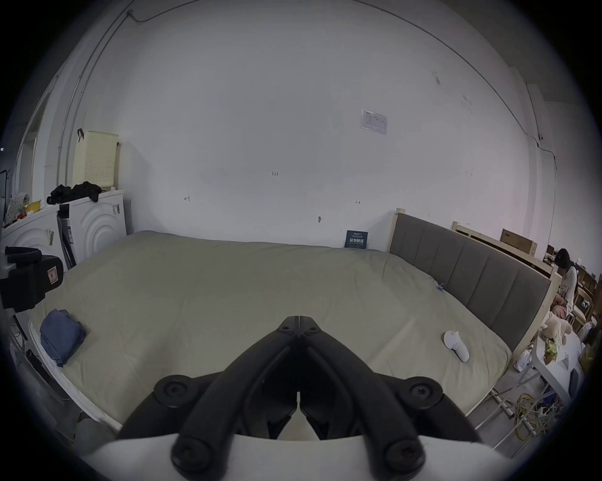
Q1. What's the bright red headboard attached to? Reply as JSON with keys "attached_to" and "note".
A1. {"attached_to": "bed", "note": "the headboard is grey, not bright red"}

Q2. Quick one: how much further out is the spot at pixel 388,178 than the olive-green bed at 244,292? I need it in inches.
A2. 23.1 inches

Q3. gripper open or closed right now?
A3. Closed, tips together

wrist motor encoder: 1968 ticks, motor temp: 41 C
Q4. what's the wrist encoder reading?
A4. The wrist motor encoder reads 1968 ticks.

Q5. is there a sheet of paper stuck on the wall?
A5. Yes, there's a sheet of paper on the wall.

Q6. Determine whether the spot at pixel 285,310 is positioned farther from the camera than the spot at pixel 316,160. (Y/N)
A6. N

